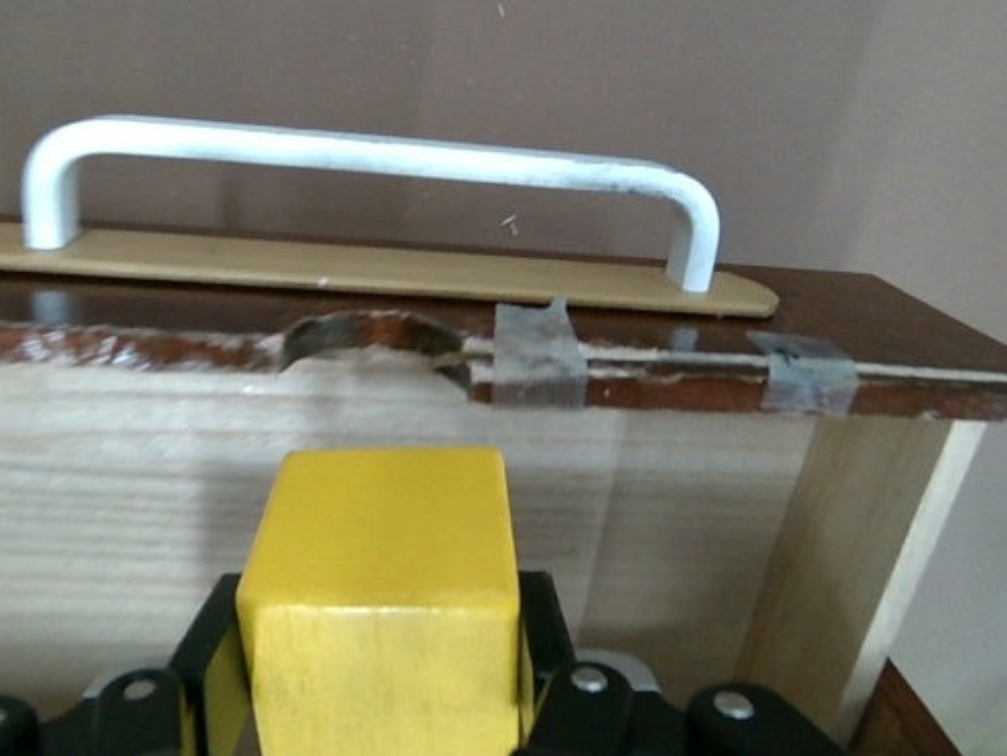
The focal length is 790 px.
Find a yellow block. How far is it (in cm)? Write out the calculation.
Pixel: (381, 647)
Edges: (238, 623), (521, 618)
Size in pixels = sqrt((521 - 238)**2 + (623 - 618)**2) = 283 px
Actual size ~ 4.8 cm
Depth = focal length * actual size / size in pixels = 790 * 4.8 / 283 = 13.4 cm
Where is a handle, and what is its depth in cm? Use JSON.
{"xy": [373, 169], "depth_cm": 18.0}
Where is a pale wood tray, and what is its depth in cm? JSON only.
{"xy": [69, 483], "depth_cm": 24.0}
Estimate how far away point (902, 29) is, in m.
0.327
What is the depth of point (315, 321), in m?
0.168
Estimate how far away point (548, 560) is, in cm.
26.9
